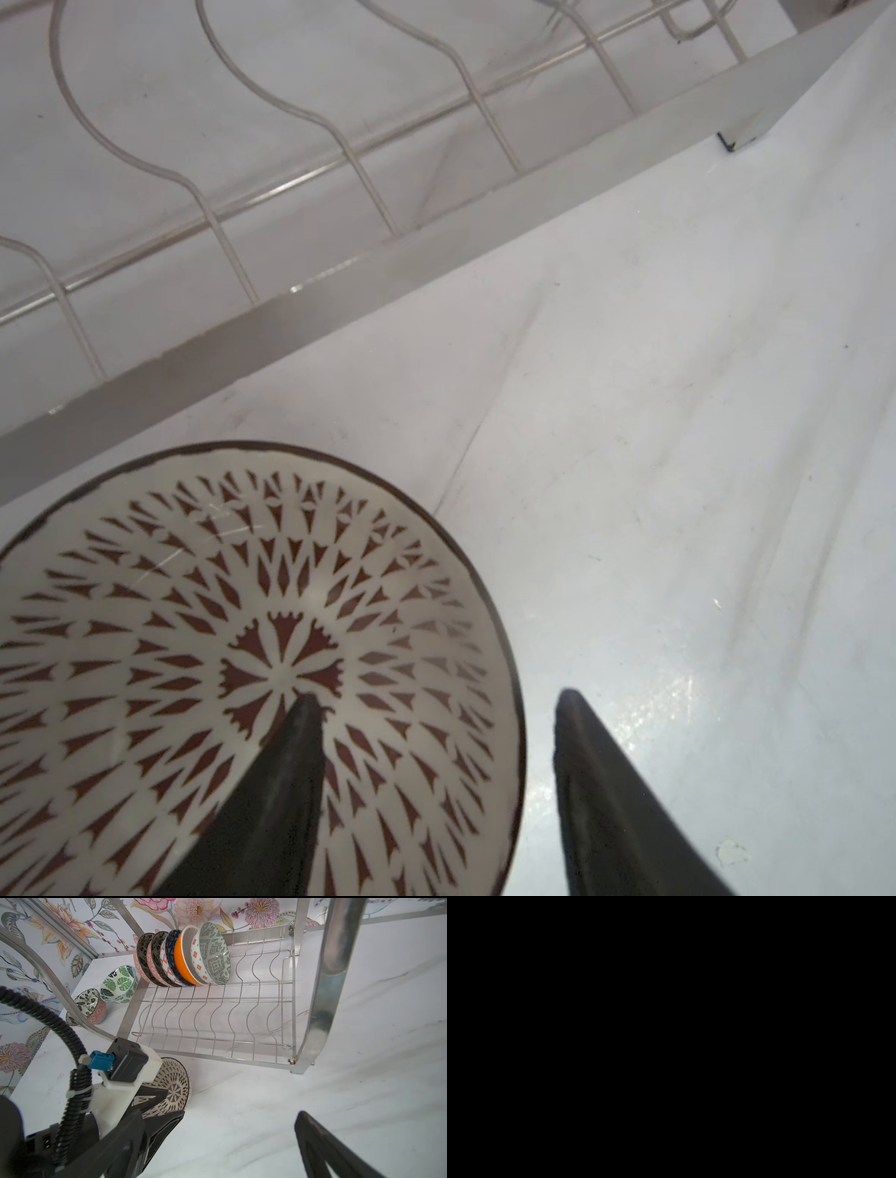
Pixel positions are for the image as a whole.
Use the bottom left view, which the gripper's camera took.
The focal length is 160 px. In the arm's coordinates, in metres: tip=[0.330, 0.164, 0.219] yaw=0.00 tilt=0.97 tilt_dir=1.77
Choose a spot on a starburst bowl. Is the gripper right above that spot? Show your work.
Starburst bowl: at (177, 1090)
Where the gripper would land: (252, 1120)
Error right in the picture ≈ -0.111 m
Error up in the picture ≈ 0.041 m
Picture right, in the arm's axes = (cos(yaw), sin(yaw)) = (cos(0.00), sin(0.00)) = (1.000, 0.000)
Picture up, in the arm's axes = (-sin(yaw), cos(yaw)) = (0.000, 1.000)
Move = error right * picture right + error up * picture up = -0.111 * (1.000, 0.000) + 0.041 * (0.000, 1.000) = (-0.111, 0.041) m
Goal = tip + move = (0.330, 0.164) + (-0.111, 0.041) = (0.219, 0.205) m
Length of the move = sqrt((-0.111)^2 + 0.041^2) = 0.118 m
Lined up (within 0.02 m)? 0.118 >= 0.02, so no
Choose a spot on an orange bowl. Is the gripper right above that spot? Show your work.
Orange bowl: at (184, 958)
Where the gripper would land: (252, 1120)
Error right in the picture ≈ -0.092 m
Error up in the picture ≈ 0.253 m
Picture right, in the arm's axes = (cos(yaw), sin(yaw)) = (cos(0.00), sin(0.00)) = (1.000, 0.000)
Picture up, in the arm's axes = (-sin(yaw), cos(yaw)) = (0.000, 1.000)
Move = error right * picture right + error up * picture up = -0.092 * (1.000, 0.000) + 0.253 * (0.000, 1.000) = (-0.092, 0.253) m
Goal = tip + move = (0.330, 0.164) + (-0.092, 0.253) = (0.238, 0.417) m
Length of the move = sqrt((-0.092)^2 + 0.253^2) = 0.269 m
Lined up (within 0.02 m)? 0.269 >= 0.02, so no
